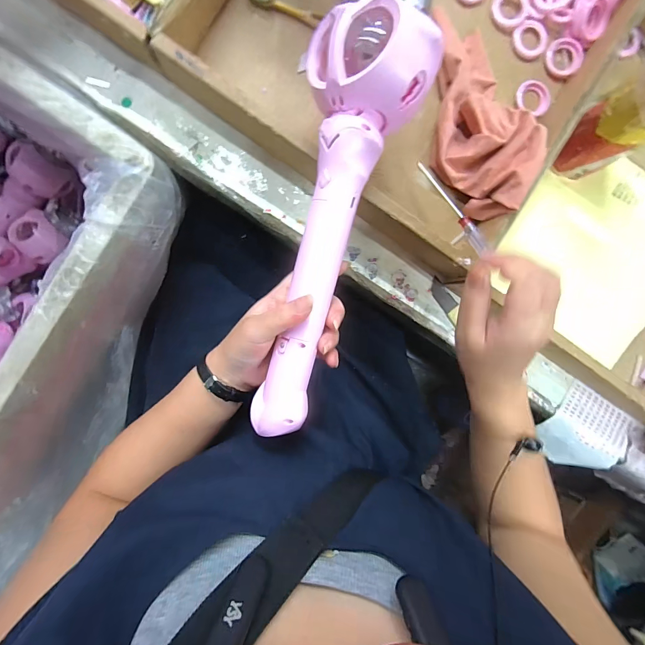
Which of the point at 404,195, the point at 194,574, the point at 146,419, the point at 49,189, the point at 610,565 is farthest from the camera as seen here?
the point at 610,565

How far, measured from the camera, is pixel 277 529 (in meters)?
0.219

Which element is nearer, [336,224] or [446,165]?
[336,224]

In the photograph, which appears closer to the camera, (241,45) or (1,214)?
(241,45)

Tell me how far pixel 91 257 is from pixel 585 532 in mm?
1011

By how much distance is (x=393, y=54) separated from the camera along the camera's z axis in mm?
227

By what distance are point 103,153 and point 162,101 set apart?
0.262ft

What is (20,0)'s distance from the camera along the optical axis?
313 mm

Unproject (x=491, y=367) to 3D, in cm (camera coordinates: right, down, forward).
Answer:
(13.7, 3.7, 26.8)

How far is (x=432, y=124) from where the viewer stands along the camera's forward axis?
35.8 centimetres

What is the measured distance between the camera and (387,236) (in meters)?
0.364

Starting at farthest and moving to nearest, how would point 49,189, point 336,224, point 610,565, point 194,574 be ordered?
point 610,565
point 49,189
point 336,224
point 194,574

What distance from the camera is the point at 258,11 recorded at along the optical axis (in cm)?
33.0

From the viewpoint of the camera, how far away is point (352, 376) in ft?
1.462

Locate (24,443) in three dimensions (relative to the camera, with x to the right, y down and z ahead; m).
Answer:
(-0.337, 0.137, 0.376)

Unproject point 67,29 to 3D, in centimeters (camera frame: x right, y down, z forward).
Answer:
(-23.4, -26.9, 31.3)

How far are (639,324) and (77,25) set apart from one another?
660 millimetres

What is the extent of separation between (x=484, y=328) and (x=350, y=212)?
0.460 feet

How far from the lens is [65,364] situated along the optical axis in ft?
1.233

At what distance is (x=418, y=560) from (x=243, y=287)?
1.114 feet

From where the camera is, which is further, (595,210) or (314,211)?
(595,210)

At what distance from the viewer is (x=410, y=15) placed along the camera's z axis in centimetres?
21.9

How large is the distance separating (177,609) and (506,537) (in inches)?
10.78
